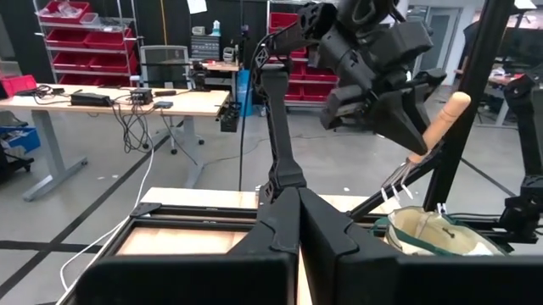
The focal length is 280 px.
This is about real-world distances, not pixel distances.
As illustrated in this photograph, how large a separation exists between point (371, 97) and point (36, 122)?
2.823 meters

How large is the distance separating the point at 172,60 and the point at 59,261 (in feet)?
6.827

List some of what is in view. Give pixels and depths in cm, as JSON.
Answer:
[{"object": "rake", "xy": [439, 126], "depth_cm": 29.3}]

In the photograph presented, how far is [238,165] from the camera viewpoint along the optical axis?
9.568 ft

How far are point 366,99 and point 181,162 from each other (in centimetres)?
280.8

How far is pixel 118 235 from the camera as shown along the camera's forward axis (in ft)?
2.086

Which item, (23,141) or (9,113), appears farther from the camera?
(23,141)

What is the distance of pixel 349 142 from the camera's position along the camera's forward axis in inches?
145.52

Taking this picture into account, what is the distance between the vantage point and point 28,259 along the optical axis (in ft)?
5.397

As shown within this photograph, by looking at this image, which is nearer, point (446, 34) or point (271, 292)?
point (271, 292)

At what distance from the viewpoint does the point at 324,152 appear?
3367 millimetres

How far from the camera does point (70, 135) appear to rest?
3.436m

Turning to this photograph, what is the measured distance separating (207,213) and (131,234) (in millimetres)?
185

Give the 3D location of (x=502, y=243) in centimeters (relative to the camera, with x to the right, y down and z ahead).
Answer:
(57.9, 22.4, 68.7)

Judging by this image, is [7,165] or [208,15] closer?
[7,165]

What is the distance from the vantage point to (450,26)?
480.8 cm

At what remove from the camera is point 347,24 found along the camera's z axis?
35.6cm

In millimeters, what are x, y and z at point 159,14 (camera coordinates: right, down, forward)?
(-1848, -2279, 4423)
